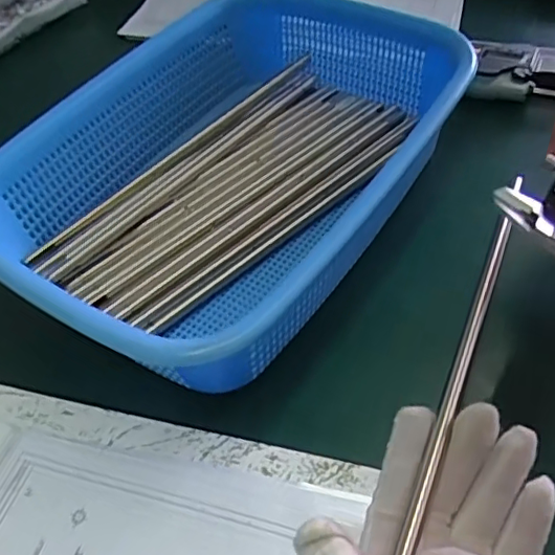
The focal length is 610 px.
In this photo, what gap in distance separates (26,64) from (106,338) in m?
0.387

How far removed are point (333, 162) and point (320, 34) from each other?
10.0 cm

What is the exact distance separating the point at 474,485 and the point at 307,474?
0.082 m

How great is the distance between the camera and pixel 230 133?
0.418 meters

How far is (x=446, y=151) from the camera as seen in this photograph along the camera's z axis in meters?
0.417

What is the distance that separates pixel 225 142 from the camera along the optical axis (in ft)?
1.361

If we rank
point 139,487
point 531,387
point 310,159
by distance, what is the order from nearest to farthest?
point 139,487
point 531,387
point 310,159

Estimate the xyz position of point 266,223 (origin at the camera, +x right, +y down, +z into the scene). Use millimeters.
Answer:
(-7, -34, 380)

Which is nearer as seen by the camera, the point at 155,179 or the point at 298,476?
the point at 298,476

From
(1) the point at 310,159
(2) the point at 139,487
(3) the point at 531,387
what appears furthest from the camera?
(1) the point at 310,159

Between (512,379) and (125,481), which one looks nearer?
(125,481)

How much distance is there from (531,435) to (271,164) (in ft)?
0.807

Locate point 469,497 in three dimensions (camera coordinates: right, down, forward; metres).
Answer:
(0.074, 0.085, 0.232)

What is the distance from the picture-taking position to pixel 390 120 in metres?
0.413

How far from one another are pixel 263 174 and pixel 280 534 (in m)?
0.229

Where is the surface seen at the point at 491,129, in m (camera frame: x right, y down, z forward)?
(0.153, -0.106, 0.426)

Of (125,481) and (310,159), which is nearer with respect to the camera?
(125,481)

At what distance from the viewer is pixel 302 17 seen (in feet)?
1.378

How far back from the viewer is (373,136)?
407mm

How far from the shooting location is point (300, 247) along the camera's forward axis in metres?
0.371

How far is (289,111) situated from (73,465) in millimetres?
274

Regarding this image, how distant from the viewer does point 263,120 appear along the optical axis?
1.416 ft

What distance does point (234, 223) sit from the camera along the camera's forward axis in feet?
1.236
